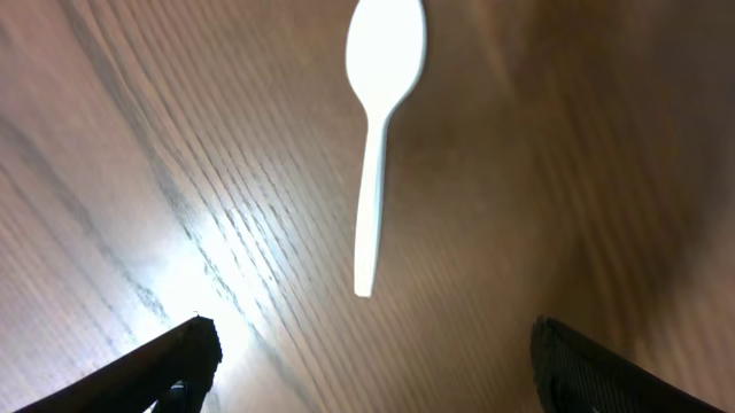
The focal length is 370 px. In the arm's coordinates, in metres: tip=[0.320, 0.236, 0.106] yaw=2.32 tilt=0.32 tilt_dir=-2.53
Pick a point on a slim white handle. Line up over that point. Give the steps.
Slim white handle: pixel (373, 162)
Spot straight below the gripper: (358, 236)
Gap right in the image ≈ 0.008 m
Gap up in the image ≈ 0.043 m
Image right, in the arm's axes = (cos(yaw), sin(yaw)) = (cos(2.32), sin(2.32)) = (-0.681, 0.732)
Image up, in the arm's axes = (-sin(yaw), cos(yaw)) = (-0.732, -0.681)
Move = gap right × image right + gap up × image up = 0.008 × (-0.681, 0.732) + 0.043 × (-0.732, -0.681) = (-0.037, -0.023) m
Target = tip + move = (0.320, 0.236) + (-0.037, -0.023) = (0.283, 0.213) m
Length of the move = √((-0.037)² + (-0.023)²) = 0.044 m
Lined up before the move (within 0.02 m)? 0.044 ≥ 0.02, so no
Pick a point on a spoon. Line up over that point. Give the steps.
Spoon: pixel (386, 36)
Spot straight below the gripper: (358, 236)
Gap right in the image ≈ 0.013 m
Gap up in the image ≈ 0.108 m
Image right, in the arm's axes = (cos(yaw), sin(yaw)) = (cos(2.32), sin(2.32)) = (-0.681, 0.732)
Image up, in the arm's axes = (-sin(yaw), cos(yaw)) = (-0.732, -0.681)
Move = gap right × image right + gap up × image up = 0.013 × (-0.681, 0.732) + 0.108 × (-0.732, -0.681) = (-0.088, -0.064) m
Target = tip + move = (0.320, 0.236) + (-0.088, -0.064) = (0.232, 0.172) m
Length of the move = √((-0.088)² + (-0.064)²) = 0.109 m
Lined up before the move (within 0.02 m)? 0.109 ≥ 0.02, so no
